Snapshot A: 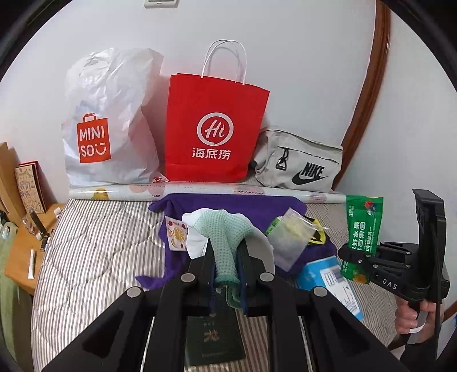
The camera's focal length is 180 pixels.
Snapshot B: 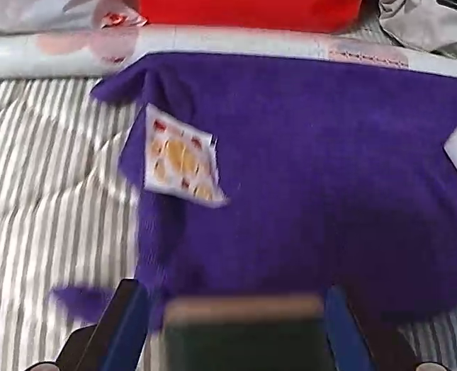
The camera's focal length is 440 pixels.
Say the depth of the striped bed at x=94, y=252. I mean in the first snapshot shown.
25.9 centimetres
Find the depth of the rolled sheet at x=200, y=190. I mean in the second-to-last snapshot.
39.7 centimetres
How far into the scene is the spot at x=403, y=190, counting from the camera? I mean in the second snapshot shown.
32.4 centimetres
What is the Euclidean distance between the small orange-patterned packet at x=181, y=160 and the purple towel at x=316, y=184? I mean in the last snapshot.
10.3 centimetres
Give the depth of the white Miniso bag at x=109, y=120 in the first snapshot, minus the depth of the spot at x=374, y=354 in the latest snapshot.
17.5 centimetres
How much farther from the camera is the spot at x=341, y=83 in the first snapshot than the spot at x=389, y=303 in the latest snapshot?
18.9 centimetres
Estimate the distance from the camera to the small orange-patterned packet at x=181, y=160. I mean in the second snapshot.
28.1 centimetres
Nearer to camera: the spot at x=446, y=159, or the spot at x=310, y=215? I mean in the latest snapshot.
the spot at x=310, y=215
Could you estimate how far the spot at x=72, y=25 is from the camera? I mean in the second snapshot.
33.6 centimetres
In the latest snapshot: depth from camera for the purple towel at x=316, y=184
31.7 centimetres
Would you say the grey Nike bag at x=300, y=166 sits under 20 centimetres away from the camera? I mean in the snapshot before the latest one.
no
